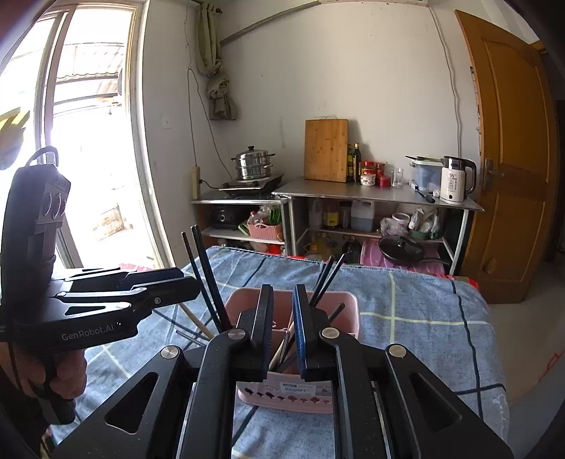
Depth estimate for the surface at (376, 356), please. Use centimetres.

6.6cm

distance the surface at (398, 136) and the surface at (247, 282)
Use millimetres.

1341mm

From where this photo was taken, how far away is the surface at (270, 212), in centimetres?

133.6cm

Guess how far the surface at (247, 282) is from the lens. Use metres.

0.499m

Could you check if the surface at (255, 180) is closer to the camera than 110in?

Yep

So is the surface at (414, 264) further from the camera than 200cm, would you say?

Nope

